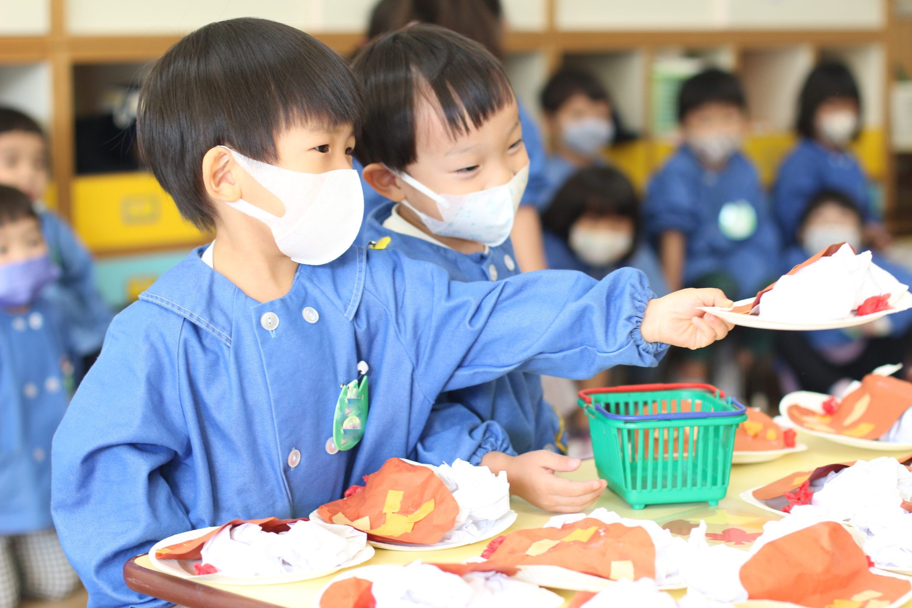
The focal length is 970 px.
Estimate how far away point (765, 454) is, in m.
1.357
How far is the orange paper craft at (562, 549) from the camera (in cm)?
97.6
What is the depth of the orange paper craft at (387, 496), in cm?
110.1
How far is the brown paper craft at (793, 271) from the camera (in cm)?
108.2
